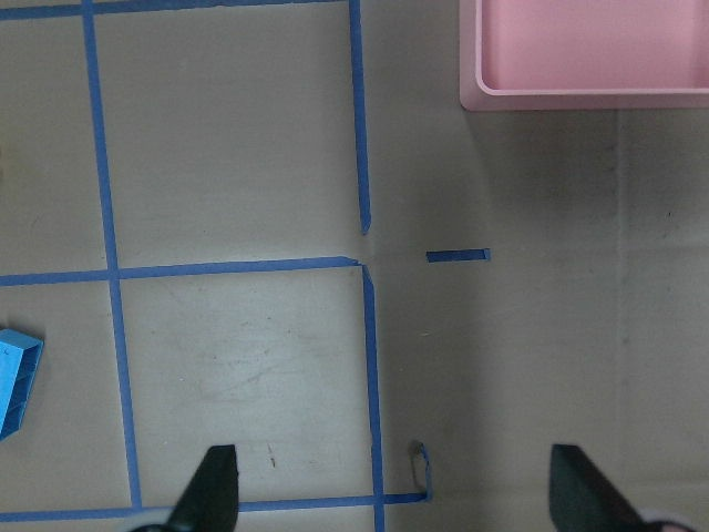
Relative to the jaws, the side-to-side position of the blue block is 12.6 inches left.
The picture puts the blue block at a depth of 18.2 inches.
